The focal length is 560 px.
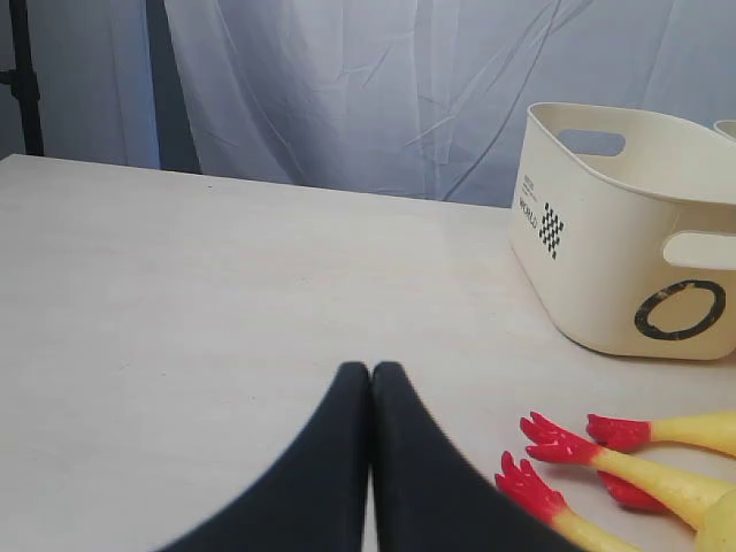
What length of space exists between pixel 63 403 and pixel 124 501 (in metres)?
0.091

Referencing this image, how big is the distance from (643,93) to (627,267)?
44.6 centimetres

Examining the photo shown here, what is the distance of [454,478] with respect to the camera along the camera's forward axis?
0.075 metres

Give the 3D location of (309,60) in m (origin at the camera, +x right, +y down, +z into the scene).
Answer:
(-0.081, -0.267, 0.801)

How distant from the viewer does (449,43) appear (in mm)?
746

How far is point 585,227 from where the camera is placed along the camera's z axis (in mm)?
408

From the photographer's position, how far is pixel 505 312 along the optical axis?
1.643 feet

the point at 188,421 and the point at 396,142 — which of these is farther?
the point at 396,142

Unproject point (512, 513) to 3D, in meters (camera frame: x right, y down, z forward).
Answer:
(0.017, 0.031, 0.067)

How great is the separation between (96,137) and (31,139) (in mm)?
295

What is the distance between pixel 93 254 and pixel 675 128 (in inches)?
22.56

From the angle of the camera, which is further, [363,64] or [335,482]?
[363,64]

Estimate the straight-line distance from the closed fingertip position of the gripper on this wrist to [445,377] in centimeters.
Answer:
30.9

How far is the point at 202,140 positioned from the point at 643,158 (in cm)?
68.1

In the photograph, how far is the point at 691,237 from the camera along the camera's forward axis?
16.35 inches

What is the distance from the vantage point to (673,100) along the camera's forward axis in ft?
2.496

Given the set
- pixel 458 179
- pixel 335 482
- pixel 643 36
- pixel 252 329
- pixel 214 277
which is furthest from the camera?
pixel 458 179

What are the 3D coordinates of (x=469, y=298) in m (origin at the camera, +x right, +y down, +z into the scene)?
(0.093, 0.044, 0.513)

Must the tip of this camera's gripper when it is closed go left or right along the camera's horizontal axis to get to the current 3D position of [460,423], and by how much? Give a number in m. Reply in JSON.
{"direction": "right", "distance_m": 0.061}

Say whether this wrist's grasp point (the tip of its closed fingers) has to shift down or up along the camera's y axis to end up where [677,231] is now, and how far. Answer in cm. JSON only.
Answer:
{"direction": "up", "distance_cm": 4.4}

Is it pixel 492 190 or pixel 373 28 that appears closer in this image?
pixel 373 28

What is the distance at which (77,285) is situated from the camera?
18.47 inches

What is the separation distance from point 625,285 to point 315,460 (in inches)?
15.63

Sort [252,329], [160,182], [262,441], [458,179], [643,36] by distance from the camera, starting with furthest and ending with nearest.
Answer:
[458,179] → [643,36] → [160,182] → [252,329] → [262,441]

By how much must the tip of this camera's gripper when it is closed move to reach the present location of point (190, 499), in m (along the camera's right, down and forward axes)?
(-0.097, 0.103, 0.190)

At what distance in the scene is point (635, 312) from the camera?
434 millimetres

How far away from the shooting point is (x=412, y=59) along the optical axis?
0.763 meters
